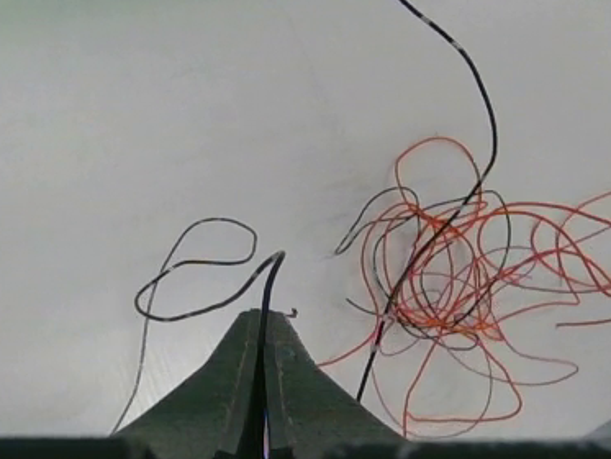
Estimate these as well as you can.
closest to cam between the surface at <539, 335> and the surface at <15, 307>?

surface at <15, 307>

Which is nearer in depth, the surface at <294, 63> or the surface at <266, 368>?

surface at <266, 368>

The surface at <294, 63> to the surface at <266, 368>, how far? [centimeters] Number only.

42.3

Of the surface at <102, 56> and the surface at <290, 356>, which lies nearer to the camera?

surface at <290, 356>

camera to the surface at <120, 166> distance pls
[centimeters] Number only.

42.9

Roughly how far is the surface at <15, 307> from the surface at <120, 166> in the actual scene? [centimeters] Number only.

11.5

